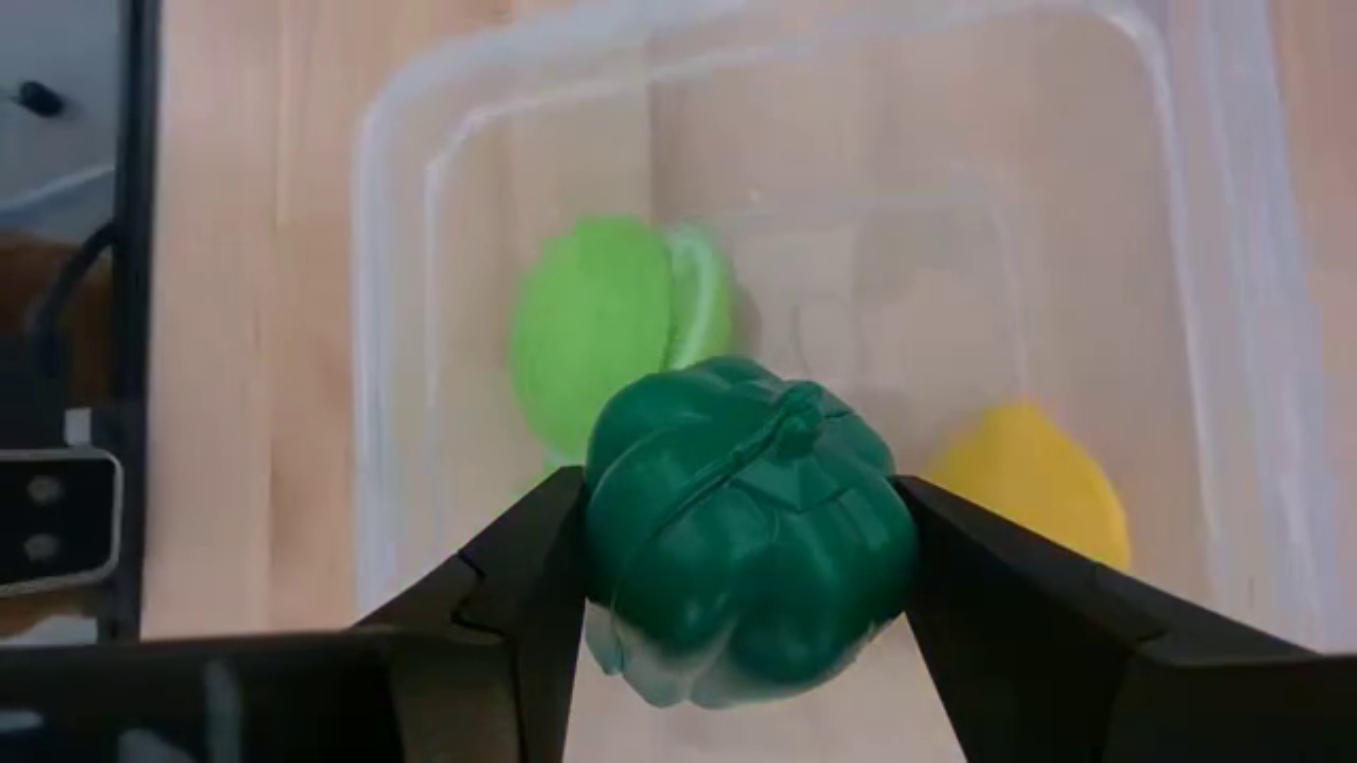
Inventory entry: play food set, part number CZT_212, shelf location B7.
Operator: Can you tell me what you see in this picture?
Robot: My black gripper is holding a dark green, pepper-like toy above a clear container on a wooden surface, with light green and yellow items inside the container.
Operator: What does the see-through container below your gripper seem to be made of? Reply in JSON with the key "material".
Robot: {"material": "plastic"}
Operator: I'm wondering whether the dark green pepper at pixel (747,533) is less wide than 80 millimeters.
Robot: yep
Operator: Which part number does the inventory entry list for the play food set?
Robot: The part number listed is CZT_212.
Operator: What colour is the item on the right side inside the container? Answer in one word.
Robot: Yellow
